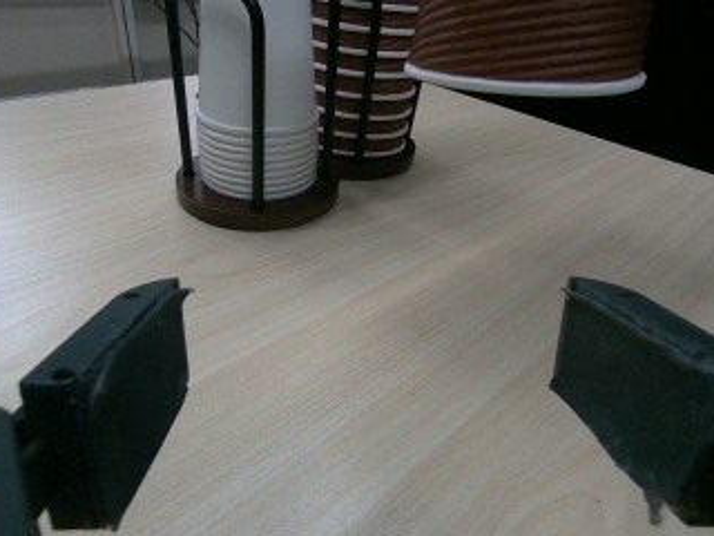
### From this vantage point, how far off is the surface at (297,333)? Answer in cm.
Close to 22.0 centimetres.

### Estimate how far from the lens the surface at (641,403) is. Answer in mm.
Around 77 millimetres.

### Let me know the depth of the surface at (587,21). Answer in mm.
Close to 154 millimetres.

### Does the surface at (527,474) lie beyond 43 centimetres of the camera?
No.

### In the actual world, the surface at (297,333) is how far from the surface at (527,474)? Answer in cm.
Around 10.8 centimetres.

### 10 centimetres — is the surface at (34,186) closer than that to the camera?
No.

